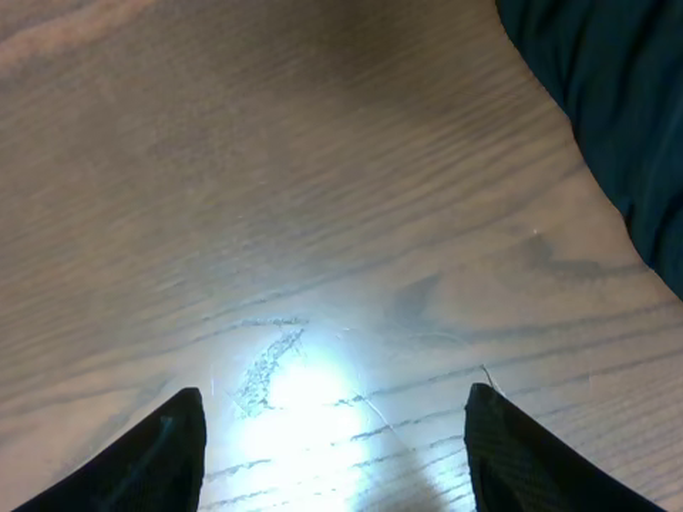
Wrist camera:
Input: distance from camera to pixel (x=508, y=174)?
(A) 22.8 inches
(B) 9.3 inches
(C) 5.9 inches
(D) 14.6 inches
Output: (B)
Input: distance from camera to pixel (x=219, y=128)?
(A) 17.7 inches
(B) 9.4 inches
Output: (B)
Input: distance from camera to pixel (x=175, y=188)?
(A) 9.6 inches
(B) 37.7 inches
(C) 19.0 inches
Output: (A)
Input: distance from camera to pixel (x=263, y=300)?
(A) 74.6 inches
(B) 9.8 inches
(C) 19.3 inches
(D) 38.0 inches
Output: (B)
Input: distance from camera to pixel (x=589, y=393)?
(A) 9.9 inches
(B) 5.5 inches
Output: (A)
